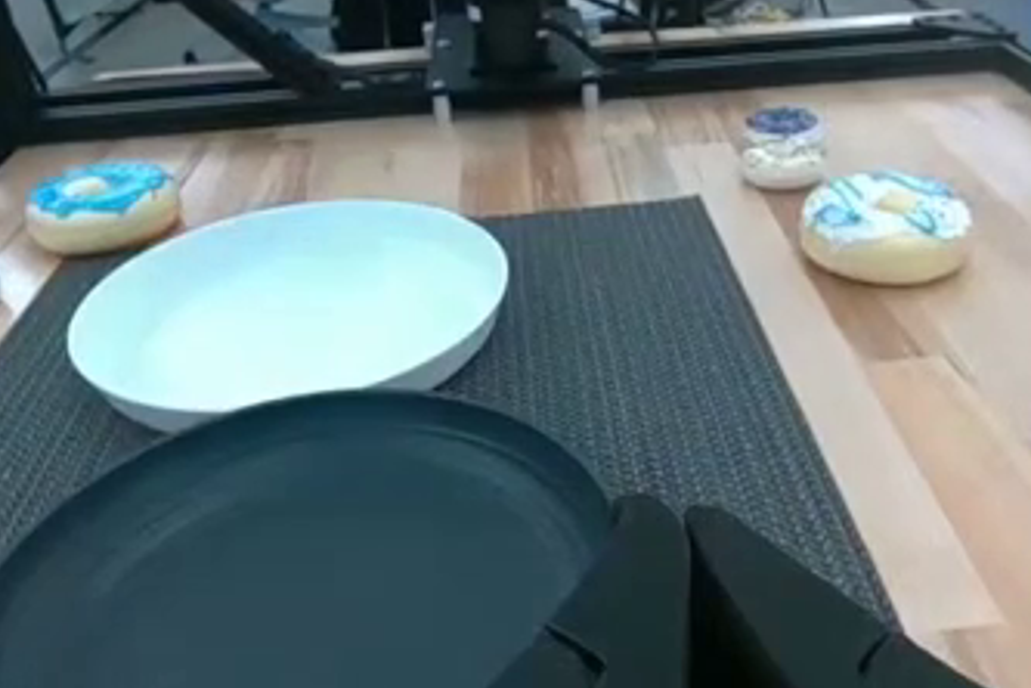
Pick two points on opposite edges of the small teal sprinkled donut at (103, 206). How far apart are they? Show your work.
Actual span ≈ 7.9 cm
Opposite edges: (28, 225), (175, 188)
Span in the image = sqrt((175 - 28)^2 + (225 - 188)^2) = 152 px
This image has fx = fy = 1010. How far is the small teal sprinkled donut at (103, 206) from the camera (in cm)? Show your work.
Depth = focal length * actual span / span in the image = 1010 * 7.9 / 152 = 52.5 cm
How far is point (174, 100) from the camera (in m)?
0.74
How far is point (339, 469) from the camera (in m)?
0.37
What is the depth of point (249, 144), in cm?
70.2
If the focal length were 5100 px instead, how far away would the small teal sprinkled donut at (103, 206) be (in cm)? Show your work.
Depth = focal length * actual span / span in the image = 5100 * 7.9 / 152 = 265.1 cm
